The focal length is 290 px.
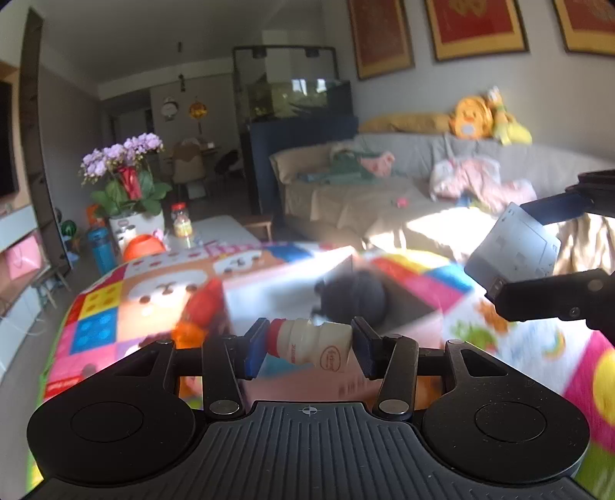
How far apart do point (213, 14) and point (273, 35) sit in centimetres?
88.0

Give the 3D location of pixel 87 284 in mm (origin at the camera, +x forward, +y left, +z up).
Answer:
(1717, 1691, -236)

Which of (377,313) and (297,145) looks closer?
(377,313)

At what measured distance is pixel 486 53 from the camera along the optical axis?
1.074 meters

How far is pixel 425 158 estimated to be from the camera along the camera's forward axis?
153.6 cm

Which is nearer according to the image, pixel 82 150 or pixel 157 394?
pixel 157 394

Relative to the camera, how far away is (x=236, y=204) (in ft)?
10.755

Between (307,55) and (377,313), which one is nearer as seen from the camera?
(377,313)

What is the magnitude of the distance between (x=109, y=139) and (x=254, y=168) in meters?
4.258

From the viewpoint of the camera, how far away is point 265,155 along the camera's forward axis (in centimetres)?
211.8

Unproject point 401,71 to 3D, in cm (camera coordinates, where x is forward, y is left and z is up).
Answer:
(171.2, -67.1, 132.5)

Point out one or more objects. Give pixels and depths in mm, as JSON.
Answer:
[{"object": "white box", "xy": [292, 304], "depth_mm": 394}]

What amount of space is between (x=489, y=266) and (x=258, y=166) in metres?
2.173

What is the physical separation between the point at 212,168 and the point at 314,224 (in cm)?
290.6

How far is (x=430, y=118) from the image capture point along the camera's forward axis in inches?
56.01

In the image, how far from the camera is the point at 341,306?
1.064ft

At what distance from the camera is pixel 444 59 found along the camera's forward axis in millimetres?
1352

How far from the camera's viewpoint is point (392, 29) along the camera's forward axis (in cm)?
158.7
